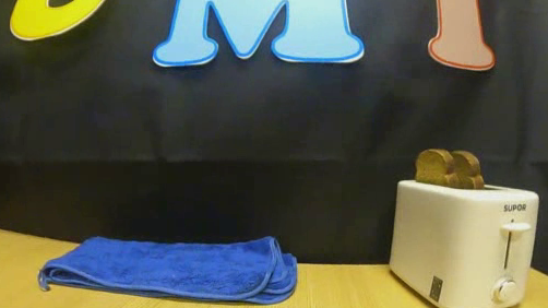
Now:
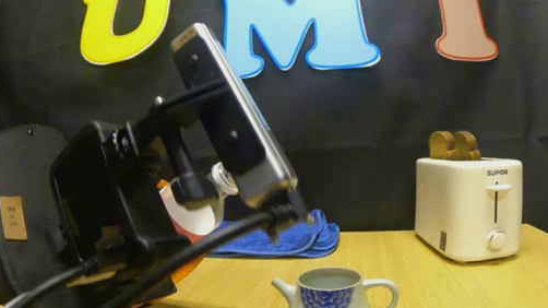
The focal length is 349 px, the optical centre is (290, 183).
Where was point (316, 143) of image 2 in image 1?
[272, 153]
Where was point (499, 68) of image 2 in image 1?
[494, 80]
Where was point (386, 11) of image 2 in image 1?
[375, 1]
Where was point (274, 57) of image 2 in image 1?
[232, 42]
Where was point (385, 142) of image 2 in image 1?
[357, 157]
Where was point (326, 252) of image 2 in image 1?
[282, 297]
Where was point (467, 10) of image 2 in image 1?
[466, 11]
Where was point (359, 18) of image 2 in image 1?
[342, 5]
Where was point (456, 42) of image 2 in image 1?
[451, 45]
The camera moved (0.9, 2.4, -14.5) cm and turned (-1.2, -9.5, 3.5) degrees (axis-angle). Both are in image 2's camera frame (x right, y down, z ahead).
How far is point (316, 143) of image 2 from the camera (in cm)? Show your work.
Same point in image 1: (272, 153)
Lens distortion: too large to triangulate
Depth ≈ 69.5 cm
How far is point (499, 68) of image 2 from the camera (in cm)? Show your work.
Same point in image 1: (494, 80)
Lens distortion: too large to triangulate
Depth ≈ 63.6 cm
